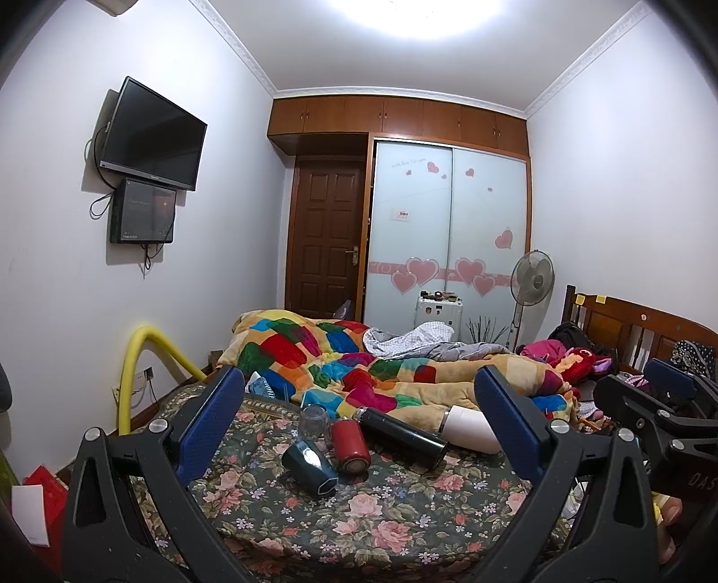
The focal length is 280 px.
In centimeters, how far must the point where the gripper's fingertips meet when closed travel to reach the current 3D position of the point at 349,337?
118.2

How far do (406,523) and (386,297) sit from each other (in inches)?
84.41

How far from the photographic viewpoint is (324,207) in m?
2.992

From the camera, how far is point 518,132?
6.815ft

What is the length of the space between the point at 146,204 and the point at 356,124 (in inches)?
76.42

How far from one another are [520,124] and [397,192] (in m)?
1.534

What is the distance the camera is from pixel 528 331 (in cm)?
213.4

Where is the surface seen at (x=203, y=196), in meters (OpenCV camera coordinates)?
(-1.036, -0.616, 1.548)

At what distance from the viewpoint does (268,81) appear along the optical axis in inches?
76.66

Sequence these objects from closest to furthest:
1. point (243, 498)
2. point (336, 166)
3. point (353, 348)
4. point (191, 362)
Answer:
1. point (243, 498)
2. point (353, 348)
3. point (191, 362)
4. point (336, 166)

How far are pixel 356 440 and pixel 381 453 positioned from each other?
0.074 m

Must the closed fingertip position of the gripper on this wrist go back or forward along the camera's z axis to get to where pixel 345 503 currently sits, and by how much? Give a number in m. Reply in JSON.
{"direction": "forward", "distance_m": 0.218}

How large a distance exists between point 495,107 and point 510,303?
1.932 metres

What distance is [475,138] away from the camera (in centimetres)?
213.5

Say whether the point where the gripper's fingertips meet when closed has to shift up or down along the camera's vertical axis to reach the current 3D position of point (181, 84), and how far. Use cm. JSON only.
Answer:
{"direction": "up", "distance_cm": 121.2}

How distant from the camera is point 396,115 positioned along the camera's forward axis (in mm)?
2175

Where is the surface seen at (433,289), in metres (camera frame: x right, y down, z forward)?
(0.645, 0.008, 2.366)

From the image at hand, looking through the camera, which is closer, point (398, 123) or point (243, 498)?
point (243, 498)

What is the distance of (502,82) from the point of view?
1.605 metres

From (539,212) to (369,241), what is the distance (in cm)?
158.8

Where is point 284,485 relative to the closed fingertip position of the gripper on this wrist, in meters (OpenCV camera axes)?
(-0.130, 0.306, 0.246)

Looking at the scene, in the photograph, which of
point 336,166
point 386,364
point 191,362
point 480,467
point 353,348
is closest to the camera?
point 480,467

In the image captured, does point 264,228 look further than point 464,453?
Yes

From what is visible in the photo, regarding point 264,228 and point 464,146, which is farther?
point 264,228

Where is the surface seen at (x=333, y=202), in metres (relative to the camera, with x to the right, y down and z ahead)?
(-0.300, -0.966, 2.973)

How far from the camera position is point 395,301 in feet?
7.932

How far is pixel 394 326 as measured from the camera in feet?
7.993
